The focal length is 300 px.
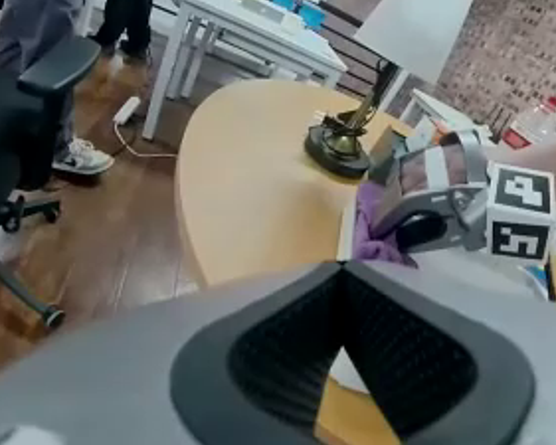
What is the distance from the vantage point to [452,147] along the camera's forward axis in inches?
11.47

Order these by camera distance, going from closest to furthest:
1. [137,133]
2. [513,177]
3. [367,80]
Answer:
[513,177] < [137,133] < [367,80]

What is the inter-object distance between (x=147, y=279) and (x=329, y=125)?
84.0cm

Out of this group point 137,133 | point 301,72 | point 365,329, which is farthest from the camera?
point 137,133

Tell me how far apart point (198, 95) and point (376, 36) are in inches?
73.28

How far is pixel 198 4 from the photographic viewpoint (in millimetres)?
979

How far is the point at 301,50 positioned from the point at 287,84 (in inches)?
22.63

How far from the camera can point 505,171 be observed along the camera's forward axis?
23.4cm

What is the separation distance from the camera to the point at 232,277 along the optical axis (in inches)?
11.18

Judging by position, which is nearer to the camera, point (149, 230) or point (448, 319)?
point (448, 319)

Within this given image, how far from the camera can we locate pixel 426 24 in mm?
316

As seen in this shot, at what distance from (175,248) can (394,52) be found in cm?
103.9

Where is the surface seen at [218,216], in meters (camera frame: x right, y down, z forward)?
(-0.063, -0.005, 0.327)

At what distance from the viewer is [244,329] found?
77 millimetres

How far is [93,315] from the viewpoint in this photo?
875mm

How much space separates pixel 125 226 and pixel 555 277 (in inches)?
52.07

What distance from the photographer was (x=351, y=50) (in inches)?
115.19

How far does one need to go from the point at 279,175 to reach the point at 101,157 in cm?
107.6

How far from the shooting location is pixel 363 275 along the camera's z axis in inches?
4.04

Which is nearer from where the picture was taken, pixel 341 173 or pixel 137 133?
pixel 341 173

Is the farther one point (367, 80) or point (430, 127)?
point (367, 80)

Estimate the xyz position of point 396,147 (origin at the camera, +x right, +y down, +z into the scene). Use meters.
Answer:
(0.215, -0.129, 0.501)

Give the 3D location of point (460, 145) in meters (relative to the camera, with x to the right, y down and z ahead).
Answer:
(0.199, -0.075, 0.281)
